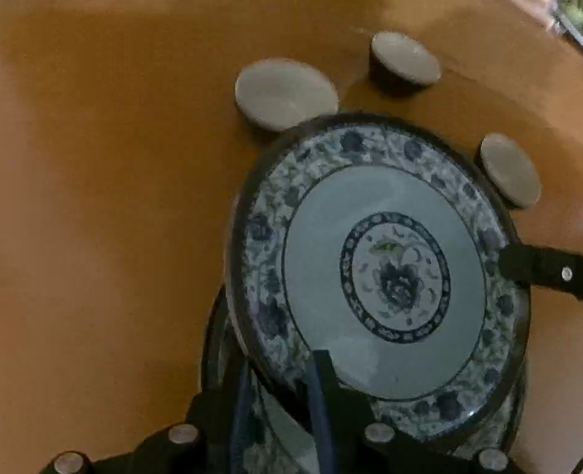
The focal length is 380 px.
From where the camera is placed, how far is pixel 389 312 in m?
0.167

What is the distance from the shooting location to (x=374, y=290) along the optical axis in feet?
0.552

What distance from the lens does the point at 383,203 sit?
180 mm

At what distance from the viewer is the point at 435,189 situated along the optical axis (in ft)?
0.617

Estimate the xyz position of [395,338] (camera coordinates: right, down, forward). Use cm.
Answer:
(4.8, 4.6, 16.4)

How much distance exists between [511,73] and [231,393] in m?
0.406

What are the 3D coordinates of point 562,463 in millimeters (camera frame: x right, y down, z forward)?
(245, 195, 223)

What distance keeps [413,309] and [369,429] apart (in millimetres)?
96

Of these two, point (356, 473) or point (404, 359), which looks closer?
point (356, 473)

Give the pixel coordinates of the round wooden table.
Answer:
[58, 227]

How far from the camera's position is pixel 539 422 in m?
0.234

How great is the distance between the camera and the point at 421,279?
0.175 m

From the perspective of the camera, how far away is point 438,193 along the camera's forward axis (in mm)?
188

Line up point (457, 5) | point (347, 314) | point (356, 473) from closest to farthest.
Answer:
point (356, 473), point (347, 314), point (457, 5)

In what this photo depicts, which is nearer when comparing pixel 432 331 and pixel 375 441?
pixel 375 441

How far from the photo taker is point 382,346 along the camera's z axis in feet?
0.527

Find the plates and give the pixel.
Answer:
(284,91)

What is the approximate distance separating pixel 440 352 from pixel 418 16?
30.0 cm

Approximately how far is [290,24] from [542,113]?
0.999 ft

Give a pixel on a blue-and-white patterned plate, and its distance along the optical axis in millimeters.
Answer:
(383, 268), 172 millimeters
